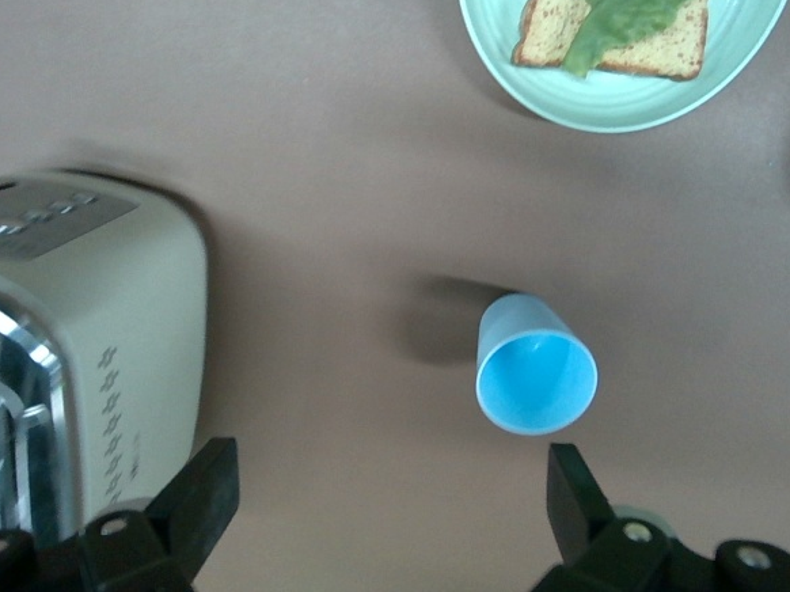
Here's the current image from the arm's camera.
Sliding the camera sideways to centre the toaster located at (98, 266), which way should it move, left or right?
left
If a second camera were placed far out along the first camera's view direction, facing back at it, which object would it see as closer, the cup located at (535, 368) or the toaster located at (98, 266)?
the cup
If a portrait-mode effect kept the foreground crisp and blurred the background, which of the cup located at (535, 368) or the toaster located at (98, 266) would end up sharper?
the toaster
Taking rightward in the camera view as positive, is the sideways position of the toaster located at (98, 266) minus that of the gripper positive or negative?
negative
